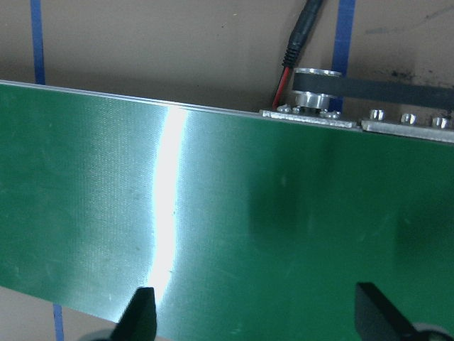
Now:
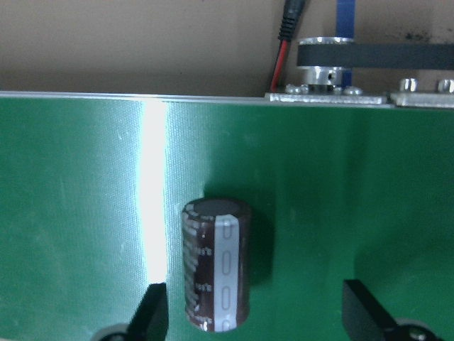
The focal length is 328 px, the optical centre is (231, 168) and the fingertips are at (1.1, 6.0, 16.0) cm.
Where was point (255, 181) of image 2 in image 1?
[246, 180]
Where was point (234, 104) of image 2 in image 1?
[233, 116]
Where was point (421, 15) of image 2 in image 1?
[406, 57]
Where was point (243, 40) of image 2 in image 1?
[253, 64]
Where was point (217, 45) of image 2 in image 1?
[230, 65]
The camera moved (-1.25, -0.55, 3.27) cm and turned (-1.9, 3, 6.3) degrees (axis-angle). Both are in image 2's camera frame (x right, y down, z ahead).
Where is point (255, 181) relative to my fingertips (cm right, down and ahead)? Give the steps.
Same point in image 1: (246, 180)
Lens distortion: small
With the camera's turn undone = (246, 180) rotated by (1.9, -3, -6.3) degrees = (229, 168)
Shift in x = 229 − 255 = -26 px
Pixels from centre = 229 − 231 = -2 px
Depth = (focal length × move right − pixels from centre × move ahead) ÷ shift = (328 × (-1.25) − (-2) × 3.27) ÷ (-26) = (-410 − (-6.54)) ÷ (-26) = -403.46 ÷ (-26) = 15.5 cm
Right of the camera = (x − centre x) × depth ÷ focal length = (255 − 231) × 15.5 ÷ 328 = 1.1 cm
Down from the camera = (y − centre y) × depth ÷ focal length = (181 − 168) × 15.5 ÷ 328 = 0.6 cm
From the fingertips = (right, down, depth) − fingertips = (1.1, 0.6, 15.5) − (1.1, 6.0, 16.0) = (0.0, -5.4, -0.5) cm
Between the fingers? no
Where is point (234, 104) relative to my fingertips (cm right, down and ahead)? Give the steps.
Same point in image 1: (233, 116)
Lens distortion: small
With the camera's turn undone = (233, 116) rotated by (1.9, -3, -6.3) degrees = (209, 106)
Shift in x = 209 − 234 = -25 px
Pixels from centre = 209 − 231 = -22 px
Depth = (focal length × move right − pixels from centre × move ahead) ÷ shift = (328 × (-1.25) − (-22) × 3.27) ÷ (-25) = (-410 − (-71.94)) ÷ (-25) = -338.06 ÷ (-25) = 13.5 cm
Right of the camera = (x − centre x) × depth ÷ focal length = (234 − 231) × 13.5 ÷ 328 = 0.1 cm
Down from the camera = (y − centre y) × depth ÷ focal length = (104 − 168) × 13.5 ÷ 328 = -2.6 cm
From the fingertips = (right, down, depth) − fingertips = (0.1, -2.6, 13.5) − (1.1, 6.0, 16.0) = (-1.0, -8.6, -2.5) cm
Between the fingers? no
